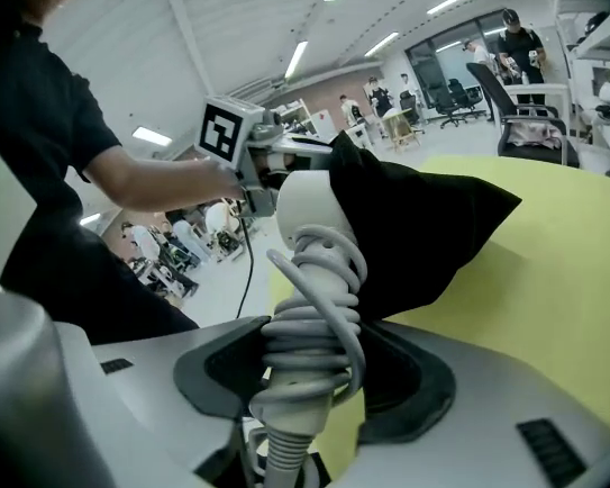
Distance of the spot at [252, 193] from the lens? about 22.6 centimetres
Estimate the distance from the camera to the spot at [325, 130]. about 398.7 centimetres
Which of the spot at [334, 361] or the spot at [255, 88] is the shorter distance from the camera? the spot at [334, 361]
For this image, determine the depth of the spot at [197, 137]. about 16.9 centimetres
